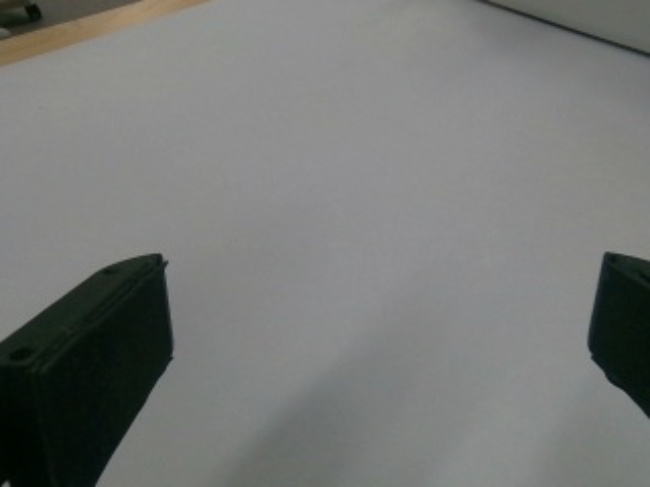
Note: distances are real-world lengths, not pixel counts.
How far is the spot at <569, 378> away from the spot at <47, 191>?
=> 242 mm.
I'd like the distance from the camera to the spot at <261, 390>.
=> 150 mm.
Give me the depth of the spot at <297, 120>.
=> 259 mm.
the depth at the spot at <423, 416>?
=> 145 mm.
is the spot at <216, 425> further away than 200 mm from cam
Reply YES or NO.
=> NO.
depth of the spot at <252, 406>
=> 146 mm.
Straight-line distance, the spot at <261, 390> to the spot at <297, 120>?
=> 164 mm.
Okay, the spot at <47, 191> versus the spot at <569, 378>: which one's closer to the camera?
=> The spot at <569, 378>.
